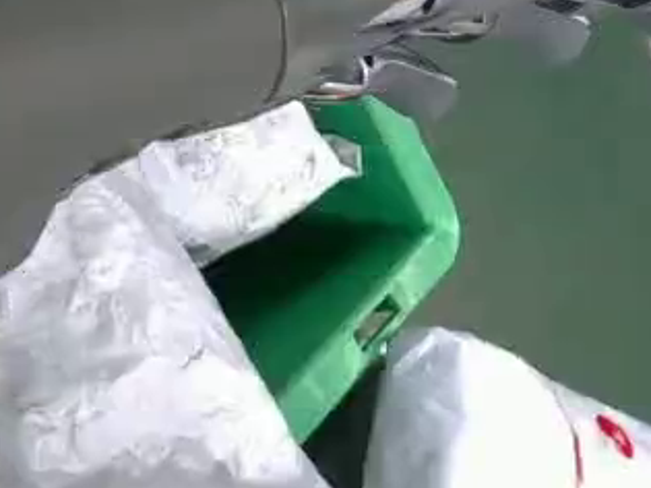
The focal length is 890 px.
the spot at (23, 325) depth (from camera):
16.2 cm
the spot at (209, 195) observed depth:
22.3 cm
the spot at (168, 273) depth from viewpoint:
17.7 cm
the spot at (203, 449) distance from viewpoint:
16.8 cm
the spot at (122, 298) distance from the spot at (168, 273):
1.1 cm
